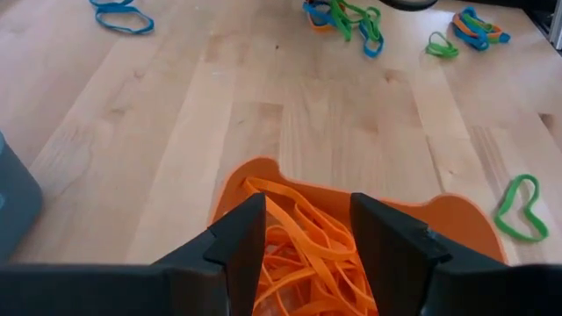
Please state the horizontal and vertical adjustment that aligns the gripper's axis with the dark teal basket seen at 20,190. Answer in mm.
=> left: 170 mm, then down: 20 mm
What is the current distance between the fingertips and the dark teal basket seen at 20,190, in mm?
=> 181 mm
